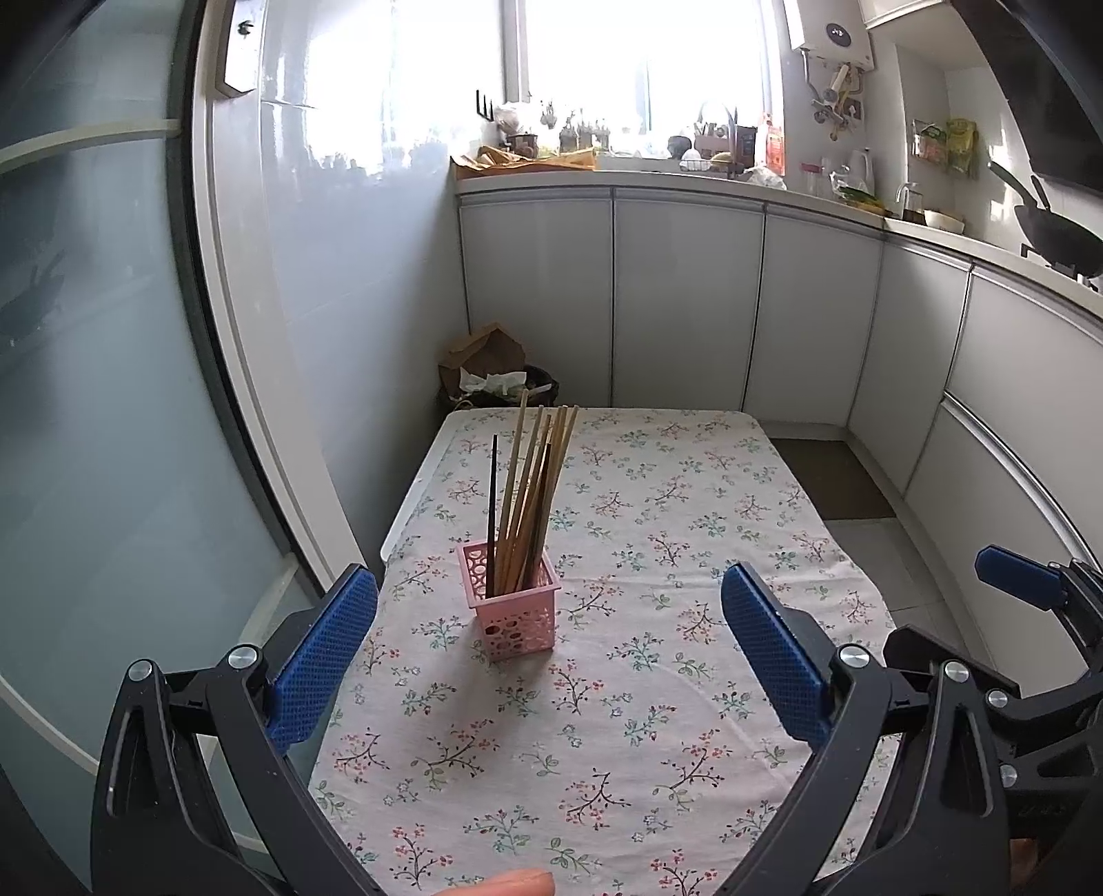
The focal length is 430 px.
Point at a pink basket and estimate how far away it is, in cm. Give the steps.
Position in the image: (518, 624)
Endpoints: (468, 605), (561, 583)
Size in the image = √((561 − 468)² + (605 − 583)²) = 96 px
Real size ≈ 7.7 cm
Distance from the camera = focal length × real size ÷ size in the image = 430 × 7.7 ÷ 96 = 34.5 cm
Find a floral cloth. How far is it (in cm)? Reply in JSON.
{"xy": [629, 760], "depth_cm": 28.3}
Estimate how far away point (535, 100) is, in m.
1.227
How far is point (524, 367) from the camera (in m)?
1.012
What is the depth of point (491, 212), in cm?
95.5
